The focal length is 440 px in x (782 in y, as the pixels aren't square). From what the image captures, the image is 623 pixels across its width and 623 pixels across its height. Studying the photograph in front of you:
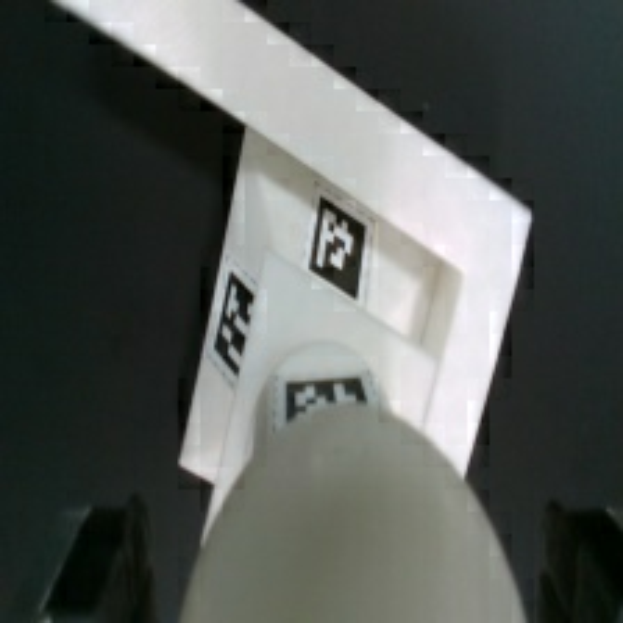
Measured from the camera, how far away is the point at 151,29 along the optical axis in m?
0.148

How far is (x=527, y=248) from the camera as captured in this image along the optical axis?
19.9cm

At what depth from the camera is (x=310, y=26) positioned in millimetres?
180

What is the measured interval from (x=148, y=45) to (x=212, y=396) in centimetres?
7.9

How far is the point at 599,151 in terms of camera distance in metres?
0.196

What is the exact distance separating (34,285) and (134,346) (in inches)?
1.67

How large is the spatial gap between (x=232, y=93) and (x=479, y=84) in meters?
0.106

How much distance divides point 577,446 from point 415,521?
0.584 feet

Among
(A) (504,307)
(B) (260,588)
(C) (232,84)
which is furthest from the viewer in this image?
(A) (504,307)

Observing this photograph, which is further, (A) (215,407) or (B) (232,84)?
(A) (215,407)

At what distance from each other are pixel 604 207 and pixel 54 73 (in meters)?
0.237

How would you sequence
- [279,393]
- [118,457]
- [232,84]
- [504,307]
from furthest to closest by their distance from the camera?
[118,457] → [504,307] → [232,84] → [279,393]

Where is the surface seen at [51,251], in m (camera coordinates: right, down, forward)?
(-0.110, -0.013, 0.183)

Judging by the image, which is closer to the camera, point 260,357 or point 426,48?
point 260,357

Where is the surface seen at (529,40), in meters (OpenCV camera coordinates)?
(0.091, -0.064, 0.188)

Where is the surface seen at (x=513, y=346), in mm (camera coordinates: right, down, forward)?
(91, 10, 204)

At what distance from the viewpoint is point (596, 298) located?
20.4 cm

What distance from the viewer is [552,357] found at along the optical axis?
20.6 centimetres

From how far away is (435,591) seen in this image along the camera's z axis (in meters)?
0.070

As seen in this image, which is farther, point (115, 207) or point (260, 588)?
point (115, 207)

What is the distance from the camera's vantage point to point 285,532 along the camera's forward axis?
72 millimetres

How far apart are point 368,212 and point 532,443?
0.344 feet

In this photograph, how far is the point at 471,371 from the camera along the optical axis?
0.575ft
